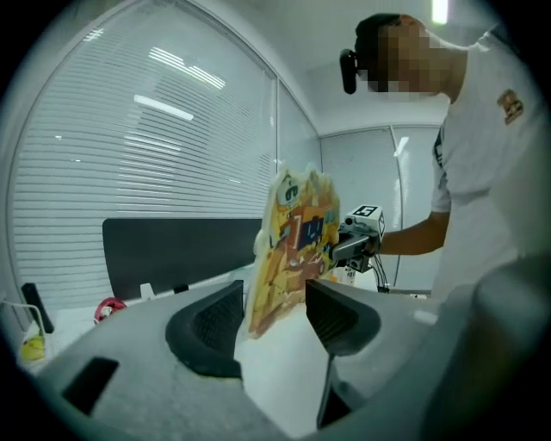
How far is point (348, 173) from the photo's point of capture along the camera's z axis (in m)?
1.740

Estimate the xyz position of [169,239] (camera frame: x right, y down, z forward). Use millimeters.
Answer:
(-341, 71, 350)

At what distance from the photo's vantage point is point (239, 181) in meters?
0.637

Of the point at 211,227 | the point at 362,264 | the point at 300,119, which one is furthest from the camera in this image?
the point at 300,119

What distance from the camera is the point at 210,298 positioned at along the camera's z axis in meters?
0.060

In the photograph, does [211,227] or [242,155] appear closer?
[211,227]

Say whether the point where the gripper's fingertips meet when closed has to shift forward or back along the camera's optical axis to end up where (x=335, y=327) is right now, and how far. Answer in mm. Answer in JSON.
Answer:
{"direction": "back", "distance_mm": 58}

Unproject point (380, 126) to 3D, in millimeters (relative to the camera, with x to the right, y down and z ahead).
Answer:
(1561, -1353, 1351)

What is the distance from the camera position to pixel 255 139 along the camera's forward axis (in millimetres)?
720

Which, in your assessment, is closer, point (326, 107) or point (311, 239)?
point (311, 239)

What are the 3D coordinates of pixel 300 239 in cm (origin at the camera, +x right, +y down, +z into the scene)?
(3.3, 2.7, 15.9)

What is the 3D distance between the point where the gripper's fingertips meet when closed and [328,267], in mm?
165

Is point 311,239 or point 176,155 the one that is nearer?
point 311,239

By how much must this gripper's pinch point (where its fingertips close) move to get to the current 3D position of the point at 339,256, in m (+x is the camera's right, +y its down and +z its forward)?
(0.118, 0.021, 0.122)

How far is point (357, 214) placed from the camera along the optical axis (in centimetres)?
30.2

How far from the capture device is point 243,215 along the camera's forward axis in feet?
2.156

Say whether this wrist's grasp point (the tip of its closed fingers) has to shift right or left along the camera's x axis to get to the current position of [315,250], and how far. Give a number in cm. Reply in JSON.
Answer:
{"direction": "right", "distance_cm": 5.5}

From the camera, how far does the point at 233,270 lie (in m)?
0.572

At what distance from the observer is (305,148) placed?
1.406 metres

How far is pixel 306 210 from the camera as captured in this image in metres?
0.153

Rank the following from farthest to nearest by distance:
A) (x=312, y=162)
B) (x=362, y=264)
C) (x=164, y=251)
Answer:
1. (x=312, y=162)
2. (x=164, y=251)
3. (x=362, y=264)

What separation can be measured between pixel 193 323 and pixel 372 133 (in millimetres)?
2433

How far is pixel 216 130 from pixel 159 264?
59.0cm

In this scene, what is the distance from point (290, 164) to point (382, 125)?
67.68 inches

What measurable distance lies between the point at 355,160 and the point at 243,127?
1.755 metres

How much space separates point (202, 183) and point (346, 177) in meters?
1.930

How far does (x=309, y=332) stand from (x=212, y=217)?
0.513m
